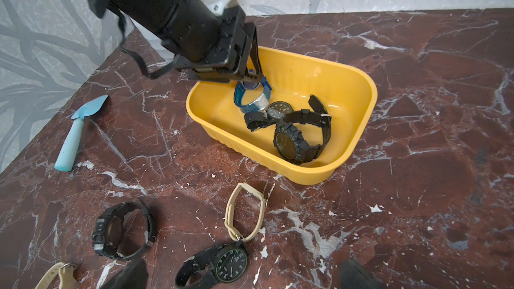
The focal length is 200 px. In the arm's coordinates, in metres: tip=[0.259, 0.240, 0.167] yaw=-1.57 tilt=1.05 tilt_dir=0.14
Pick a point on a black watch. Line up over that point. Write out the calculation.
Black watch: pixel (297, 152)
Where the gripper would land: (275, 281)
Error right in the picture ~ 0.044 m
Error up in the picture ~ 0.131 m
Picture right, in the arm's axes = (cos(yaw), sin(yaw)) = (cos(-1.57), sin(-1.57)) = (0.001, -1.000)
Picture up, in the arm's axes = (-sin(yaw), cos(yaw)) = (1.000, 0.001)
Move = error right * picture right + error up * picture up = 0.044 * (0.001, -1.000) + 0.131 * (1.000, 0.001) = (0.131, -0.044) m
Target = tip + move = (0.259, 0.240) + (0.131, -0.044) = (0.390, 0.196) m
Length of the move = sqrt(0.131**2 + (-0.044)**2) = 0.138 m
Lined up before the move (within 0.02 m)? 0.138 >= 0.02, so no
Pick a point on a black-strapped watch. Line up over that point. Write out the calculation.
Black-strapped watch: pixel (109, 223)
Where the gripper would land: (275, 281)
Error right in the picture ~ -0.211 m
Error up in the picture ~ 0.061 m
Picture right, in the arm's axes = (cos(yaw), sin(yaw)) = (cos(-1.57), sin(-1.57)) = (0.001, -1.000)
Picture up, in the arm's axes = (-sin(yaw), cos(yaw)) = (1.000, 0.001)
Move = error right * picture right + error up * picture up = -0.211 * (0.001, -1.000) + 0.061 * (1.000, 0.001) = (0.061, 0.211) m
Target = tip + move = (0.259, 0.240) + (0.061, 0.211) = (0.320, 0.451) m
Length of the move = sqrt(0.061**2 + 0.211**2) = 0.220 m
Lined up before the move (within 0.02 m)? 0.220 >= 0.02, so no
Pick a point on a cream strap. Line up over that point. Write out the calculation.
Cream strap: pixel (235, 234)
Where the gripper would land: (275, 281)
Error right in the picture ~ -0.043 m
Error up in the picture ~ 0.045 m
Picture right, in the arm's axes = (cos(yaw), sin(yaw)) = (cos(-1.57), sin(-1.57)) = (0.001, -1.000)
Picture up, in the arm's axes = (-sin(yaw), cos(yaw)) = (1.000, 0.001)
Move = error right * picture right + error up * picture up = -0.043 * (0.001, -1.000) + 0.045 * (1.000, 0.001) = (0.045, 0.043) m
Target = tip + move = (0.259, 0.240) + (0.045, 0.043) = (0.304, 0.283) m
Length of the move = sqrt(0.045**2 + 0.043**2) = 0.062 m
Lined up before the move (within 0.02 m)? 0.062 >= 0.02, so no
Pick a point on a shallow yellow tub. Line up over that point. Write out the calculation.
Shallow yellow tub: pixel (299, 75)
Where the gripper would land: (275, 281)
Error right in the picture ~ 0.066 m
Error up in the picture ~ 0.263 m
Picture right, in the arm's axes = (cos(yaw), sin(yaw)) = (cos(-1.57), sin(-1.57)) = (0.001, -1.000)
Picture up, in the arm's axes = (-sin(yaw), cos(yaw)) = (1.000, 0.001)
Move = error right * picture right + error up * picture up = 0.066 * (0.001, -1.000) + 0.263 * (1.000, 0.001) = (0.263, -0.066) m
Target = tip + move = (0.259, 0.240) + (0.263, -0.066) = (0.522, 0.174) m
Length of the move = sqrt(0.263**2 + (-0.066)**2) = 0.271 m
Lined up before the move (within 0.02 m)? 0.271 >= 0.02, so no
